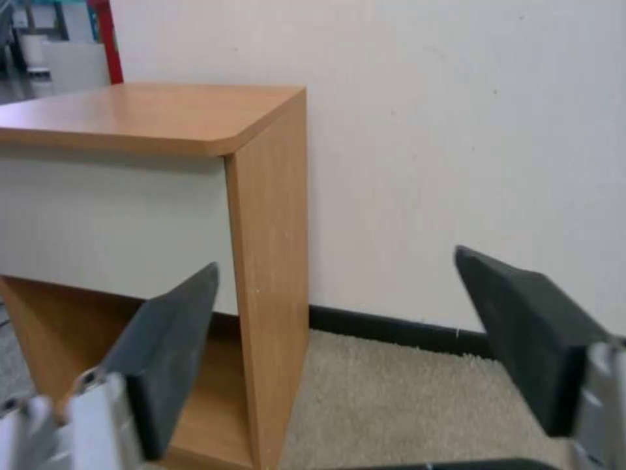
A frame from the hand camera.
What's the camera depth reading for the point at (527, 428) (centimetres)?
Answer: Approx. 64.6 cm.
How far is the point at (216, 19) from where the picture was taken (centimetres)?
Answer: Approx. 62.4 cm.
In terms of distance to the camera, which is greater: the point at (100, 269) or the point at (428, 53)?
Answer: The point at (428, 53).
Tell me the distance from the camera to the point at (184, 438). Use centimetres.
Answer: Approx. 51.9 cm.
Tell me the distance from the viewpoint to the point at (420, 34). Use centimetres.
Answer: Approx. 57.1 cm.
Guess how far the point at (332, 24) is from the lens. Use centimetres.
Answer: Approx. 59.1 cm.
